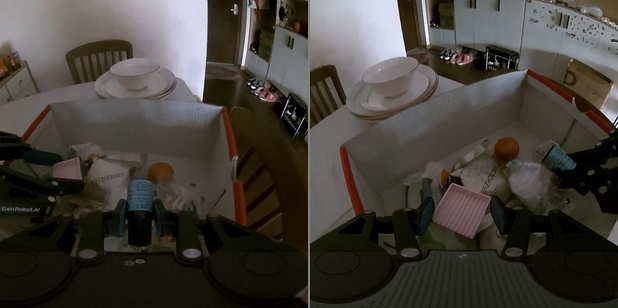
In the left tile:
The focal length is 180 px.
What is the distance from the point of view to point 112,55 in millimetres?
972

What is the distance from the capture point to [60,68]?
3.380 ft

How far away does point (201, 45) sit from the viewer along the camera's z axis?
987mm

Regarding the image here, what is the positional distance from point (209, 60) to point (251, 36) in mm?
847

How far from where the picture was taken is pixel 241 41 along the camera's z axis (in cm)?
211.8

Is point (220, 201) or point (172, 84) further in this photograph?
point (172, 84)

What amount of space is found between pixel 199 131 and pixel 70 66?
1.10 meters

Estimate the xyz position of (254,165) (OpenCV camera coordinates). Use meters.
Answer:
(0.236, 0.025, 0.361)

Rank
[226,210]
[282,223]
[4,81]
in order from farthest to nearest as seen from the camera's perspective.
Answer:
[4,81] → [282,223] → [226,210]

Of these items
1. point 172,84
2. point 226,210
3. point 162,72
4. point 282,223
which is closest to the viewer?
point 226,210

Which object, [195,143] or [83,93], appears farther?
[83,93]

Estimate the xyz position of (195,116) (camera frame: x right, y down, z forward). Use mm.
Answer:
(56, -50, 229)

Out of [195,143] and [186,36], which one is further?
[186,36]

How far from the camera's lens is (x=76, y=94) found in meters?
0.48

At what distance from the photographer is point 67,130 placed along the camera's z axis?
28.2 centimetres

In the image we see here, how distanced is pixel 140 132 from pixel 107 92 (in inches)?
7.29

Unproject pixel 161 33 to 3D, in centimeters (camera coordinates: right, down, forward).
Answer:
(5.8, -75.8, 92.3)

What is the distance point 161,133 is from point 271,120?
1.86 m

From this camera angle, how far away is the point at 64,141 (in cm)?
30.3

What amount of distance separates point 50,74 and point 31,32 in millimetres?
379

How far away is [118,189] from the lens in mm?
216

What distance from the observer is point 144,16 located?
0.83m

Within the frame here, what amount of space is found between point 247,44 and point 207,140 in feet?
9.33
